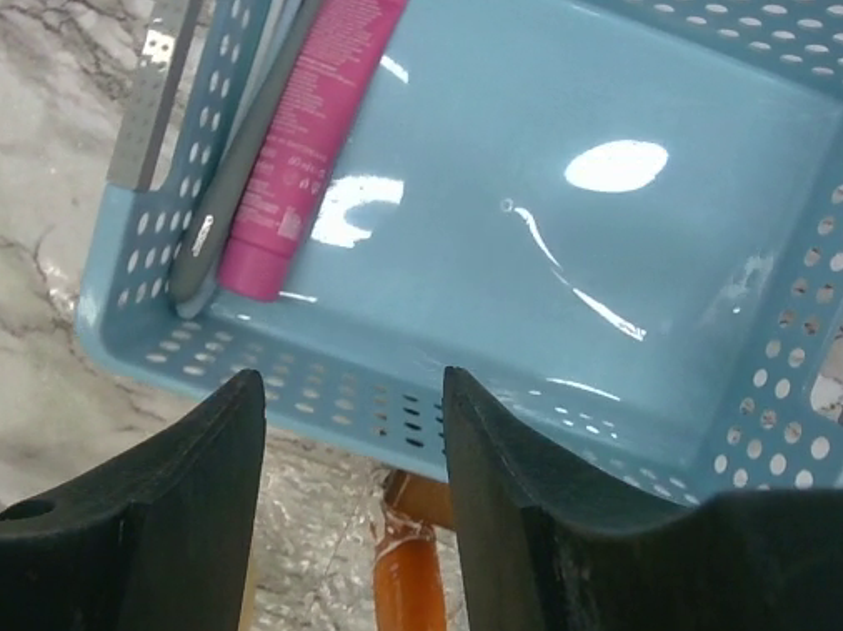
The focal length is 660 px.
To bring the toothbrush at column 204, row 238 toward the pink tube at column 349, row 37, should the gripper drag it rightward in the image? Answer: Yes
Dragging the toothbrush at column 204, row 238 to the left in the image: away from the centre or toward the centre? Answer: Away from the centre
